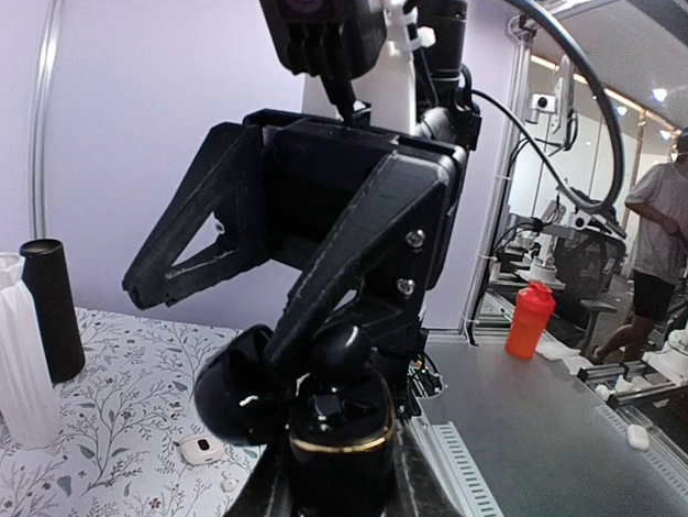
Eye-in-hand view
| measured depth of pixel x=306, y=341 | 9.1 centimetres |
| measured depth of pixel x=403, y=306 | 13.3 centimetres |
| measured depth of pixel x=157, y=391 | 50.4 centimetres |
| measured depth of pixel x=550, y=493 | 39.1 centimetres |
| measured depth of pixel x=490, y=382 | 66.9 centimetres |
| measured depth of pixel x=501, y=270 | 133.4 centimetres |
